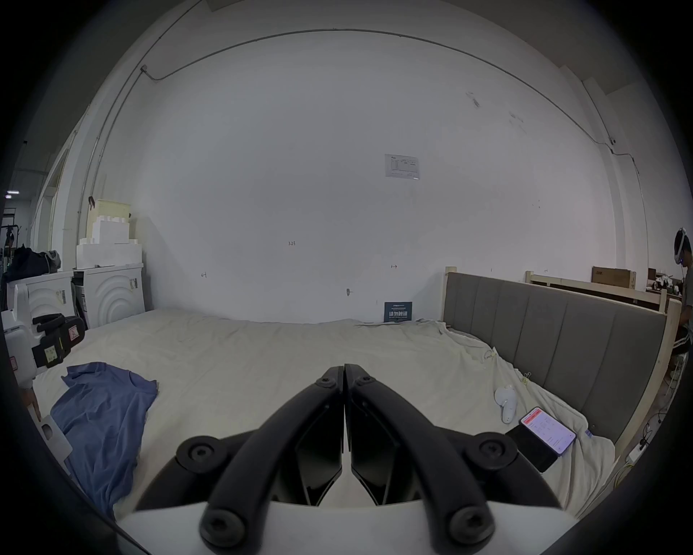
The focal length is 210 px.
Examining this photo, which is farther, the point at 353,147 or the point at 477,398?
the point at 353,147

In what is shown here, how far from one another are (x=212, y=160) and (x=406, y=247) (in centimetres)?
148.5

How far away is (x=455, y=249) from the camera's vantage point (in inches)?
47.50

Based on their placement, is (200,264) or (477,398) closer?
(477,398)

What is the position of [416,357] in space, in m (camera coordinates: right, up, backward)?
(0.257, -0.296, -0.698)

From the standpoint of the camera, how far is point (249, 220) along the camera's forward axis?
1158 millimetres

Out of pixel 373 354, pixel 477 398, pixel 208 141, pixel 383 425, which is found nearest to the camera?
pixel 383 425

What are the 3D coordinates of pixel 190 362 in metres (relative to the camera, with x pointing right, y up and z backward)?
(-0.561, -0.303, -0.556)

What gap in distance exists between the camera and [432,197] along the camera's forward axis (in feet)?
3.845

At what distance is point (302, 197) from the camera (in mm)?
1155

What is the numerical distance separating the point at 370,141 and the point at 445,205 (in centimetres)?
63.5

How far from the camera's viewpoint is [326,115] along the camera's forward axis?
3.603 feet

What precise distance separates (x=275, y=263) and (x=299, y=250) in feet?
0.551

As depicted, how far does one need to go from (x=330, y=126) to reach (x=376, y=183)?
1.673 feet

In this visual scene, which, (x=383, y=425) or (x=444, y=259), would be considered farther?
(x=444, y=259)

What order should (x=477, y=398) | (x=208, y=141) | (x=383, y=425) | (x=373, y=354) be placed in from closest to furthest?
(x=383, y=425)
(x=477, y=398)
(x=373, y=354)
(x=208, y=141)

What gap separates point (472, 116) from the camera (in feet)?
3.591

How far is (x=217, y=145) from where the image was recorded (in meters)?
1.094

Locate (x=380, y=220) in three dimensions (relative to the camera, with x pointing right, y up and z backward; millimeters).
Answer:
(200, 344, -1180)

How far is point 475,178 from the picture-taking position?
115.9cm

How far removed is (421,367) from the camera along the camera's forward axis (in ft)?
2.060

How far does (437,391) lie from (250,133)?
68.00 inches

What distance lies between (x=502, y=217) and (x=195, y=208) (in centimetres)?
222.1
